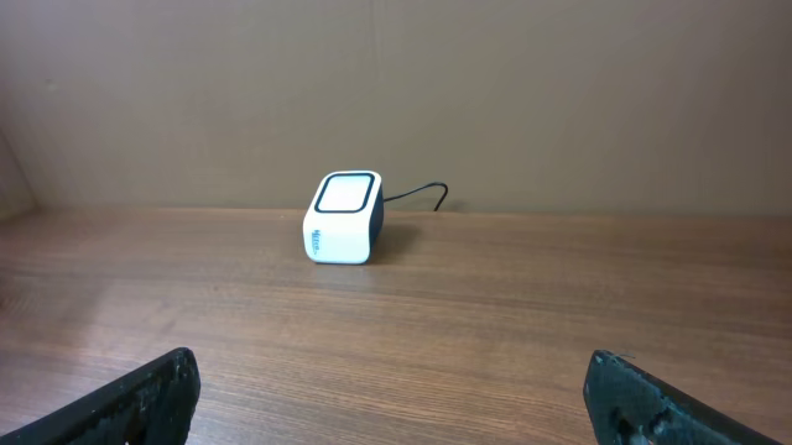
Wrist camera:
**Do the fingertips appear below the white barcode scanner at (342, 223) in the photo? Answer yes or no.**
yes

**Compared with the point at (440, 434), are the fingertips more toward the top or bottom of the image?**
top

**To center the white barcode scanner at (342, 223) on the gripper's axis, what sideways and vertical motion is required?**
left: 6.5 cm and down: 14.0 cm

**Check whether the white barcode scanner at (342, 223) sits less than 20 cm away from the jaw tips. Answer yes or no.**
no

